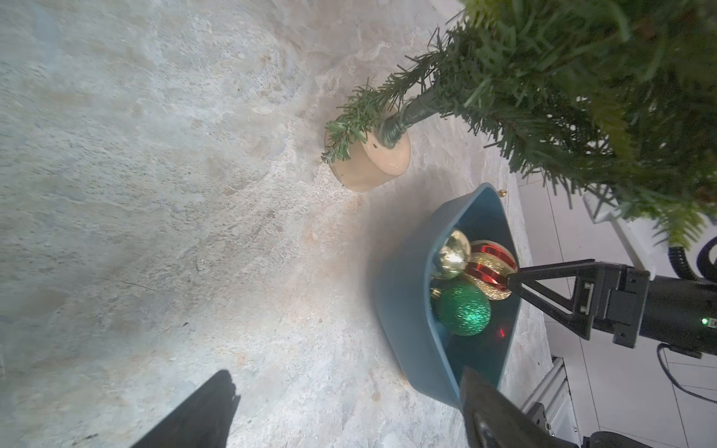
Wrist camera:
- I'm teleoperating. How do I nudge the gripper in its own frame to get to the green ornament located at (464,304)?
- Right by 4.8 inches, down by 3.9 inches, forward by 5.7 inches
